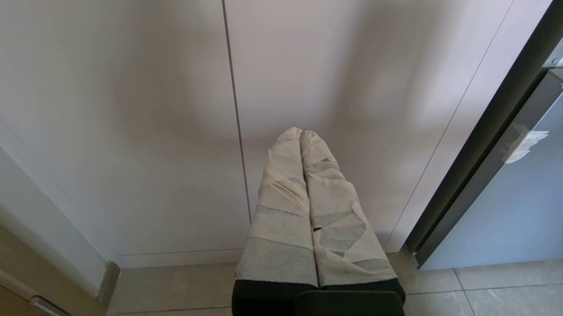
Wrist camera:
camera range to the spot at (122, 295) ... 1031 mm
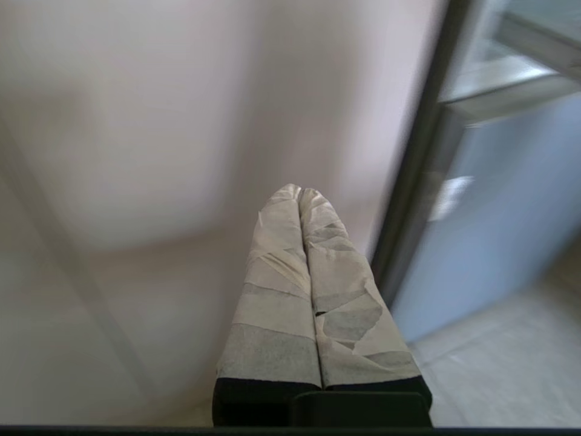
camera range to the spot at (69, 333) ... 626 mm
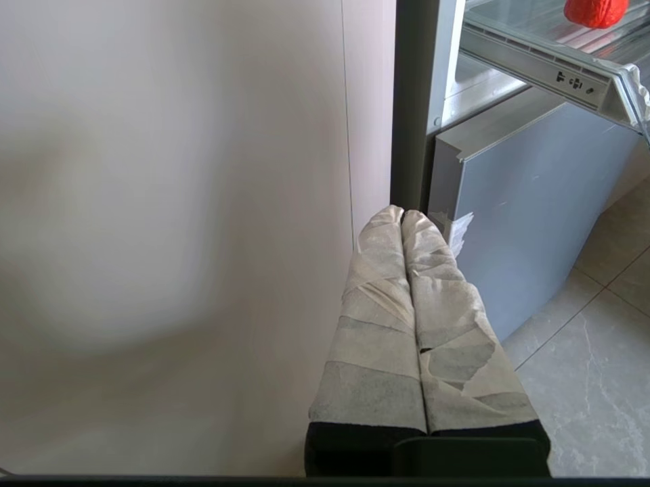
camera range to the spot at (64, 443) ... 513 mm
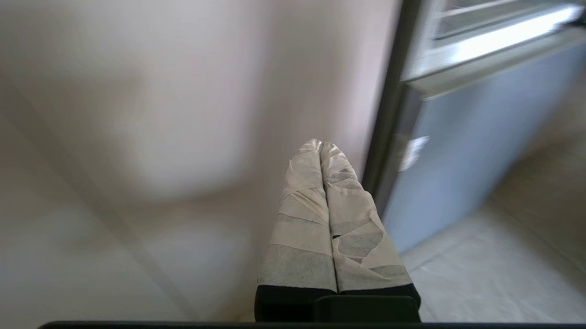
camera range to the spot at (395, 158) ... 669 mm
